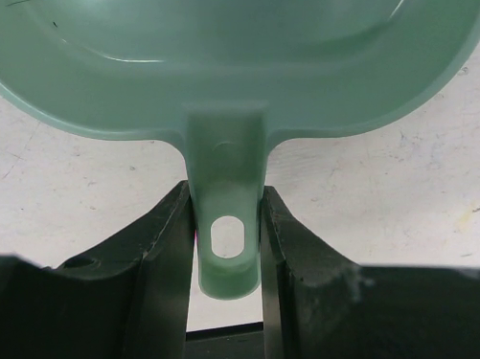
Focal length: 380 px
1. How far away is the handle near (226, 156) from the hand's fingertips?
Around 31 mm to the handle near (226, 156).
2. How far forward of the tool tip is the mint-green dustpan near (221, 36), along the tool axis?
Looks like 28 mm.
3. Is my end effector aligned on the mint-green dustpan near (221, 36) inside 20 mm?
no
